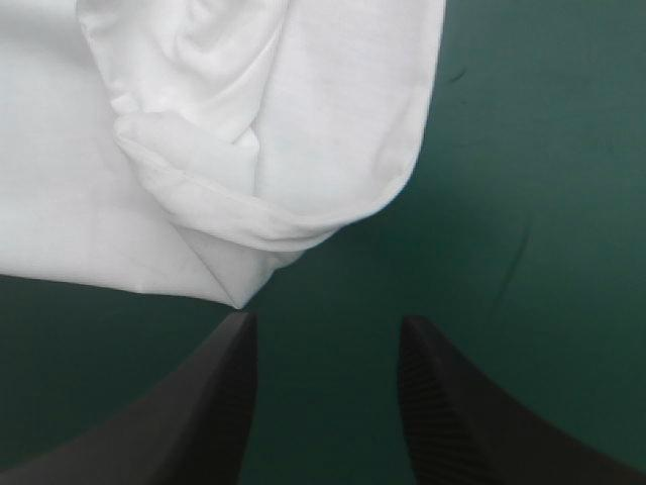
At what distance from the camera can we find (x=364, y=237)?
0.662 feet

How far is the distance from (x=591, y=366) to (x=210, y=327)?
155 millimetres

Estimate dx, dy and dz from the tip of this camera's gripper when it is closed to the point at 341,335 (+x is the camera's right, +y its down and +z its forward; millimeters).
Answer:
(7, 17, 88)

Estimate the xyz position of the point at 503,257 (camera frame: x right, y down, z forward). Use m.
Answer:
(0.071, 0.015, 0.197)

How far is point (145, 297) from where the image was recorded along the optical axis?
21.8 cm

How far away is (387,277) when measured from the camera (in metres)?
0.204

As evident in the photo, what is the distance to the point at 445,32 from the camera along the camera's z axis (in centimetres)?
18.6

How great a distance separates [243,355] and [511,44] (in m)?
0.148

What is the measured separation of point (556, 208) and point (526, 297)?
0.037 m

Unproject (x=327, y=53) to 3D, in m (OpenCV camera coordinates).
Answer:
(0.002, -0.062, 0.187)

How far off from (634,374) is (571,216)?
2.66 inches

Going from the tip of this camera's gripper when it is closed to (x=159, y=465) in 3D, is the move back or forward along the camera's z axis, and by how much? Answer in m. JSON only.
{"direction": "back", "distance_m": 0.060}

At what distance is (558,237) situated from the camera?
7.56 inches

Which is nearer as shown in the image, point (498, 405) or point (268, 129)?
point (498, 405)

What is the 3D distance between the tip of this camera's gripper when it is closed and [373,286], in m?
0.085

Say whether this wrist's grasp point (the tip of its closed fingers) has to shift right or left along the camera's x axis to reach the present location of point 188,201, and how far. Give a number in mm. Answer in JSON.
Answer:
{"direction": "left", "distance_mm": 47}

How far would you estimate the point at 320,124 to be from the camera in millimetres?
189

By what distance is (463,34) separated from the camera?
185mm

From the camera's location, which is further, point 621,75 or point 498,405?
point 621,75

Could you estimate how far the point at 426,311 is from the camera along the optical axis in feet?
0.670

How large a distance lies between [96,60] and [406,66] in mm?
119

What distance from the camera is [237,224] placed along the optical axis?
167 mm

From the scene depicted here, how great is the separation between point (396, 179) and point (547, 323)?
83 mm

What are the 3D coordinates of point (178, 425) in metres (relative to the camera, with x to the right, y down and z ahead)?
(-0.021, 0.030, 0.073)
